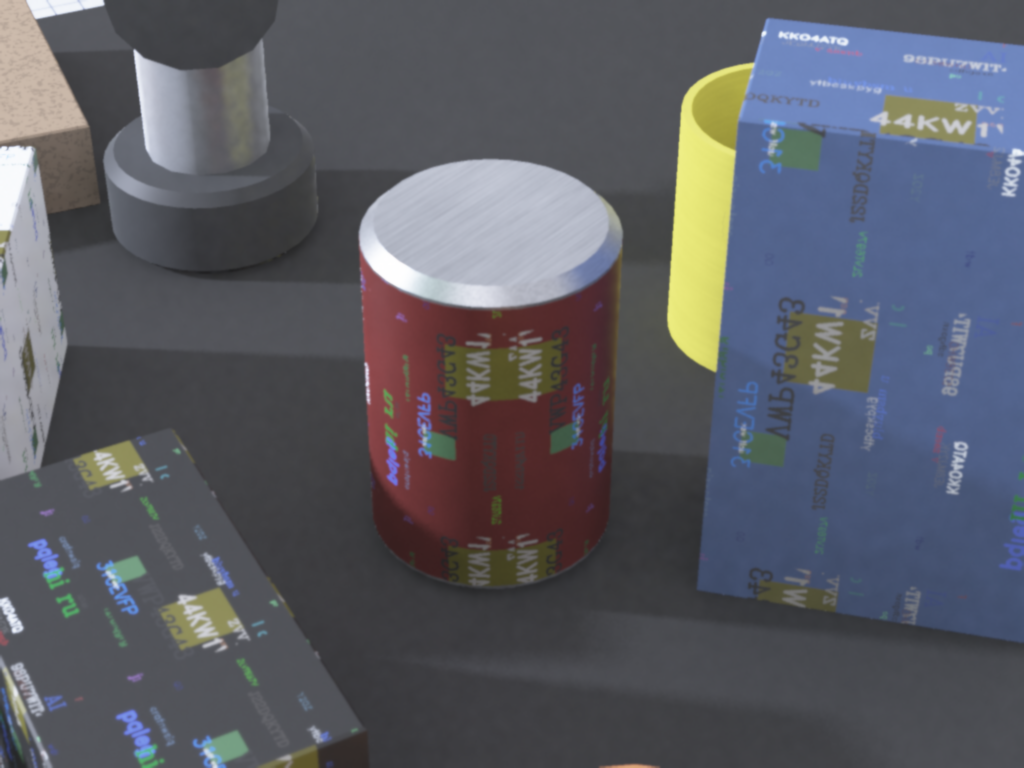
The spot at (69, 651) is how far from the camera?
approximately 0.451 m
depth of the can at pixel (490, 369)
approximately 0.529 m
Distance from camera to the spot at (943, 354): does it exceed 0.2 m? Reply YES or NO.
YES
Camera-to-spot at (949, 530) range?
approximately 0.548 m
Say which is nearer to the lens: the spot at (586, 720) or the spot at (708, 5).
the spot at (586, 720)
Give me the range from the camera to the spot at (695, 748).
approximately 0.534 m
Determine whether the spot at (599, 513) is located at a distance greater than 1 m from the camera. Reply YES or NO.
NO
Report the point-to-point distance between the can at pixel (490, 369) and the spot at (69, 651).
approximately 0.141 m
